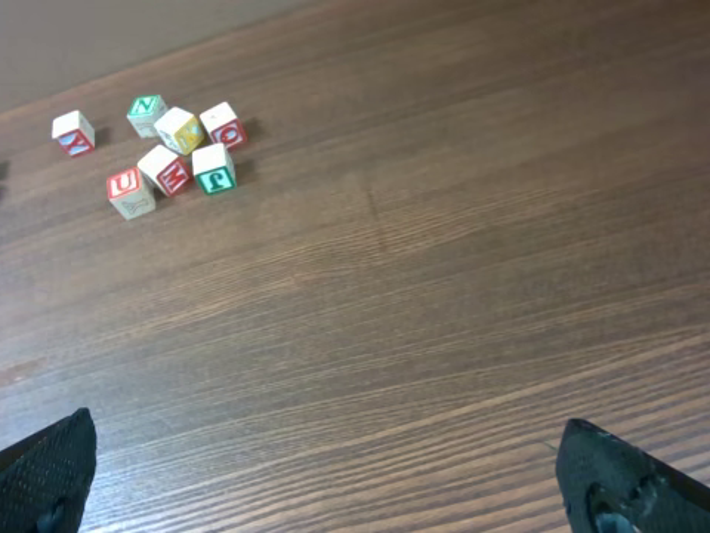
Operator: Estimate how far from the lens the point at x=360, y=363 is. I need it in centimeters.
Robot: 32.9
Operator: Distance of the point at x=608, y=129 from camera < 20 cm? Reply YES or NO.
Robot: NO
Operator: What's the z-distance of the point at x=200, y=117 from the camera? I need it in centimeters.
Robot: 45.0
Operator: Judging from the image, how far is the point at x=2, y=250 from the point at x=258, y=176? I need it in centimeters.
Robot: 25.9
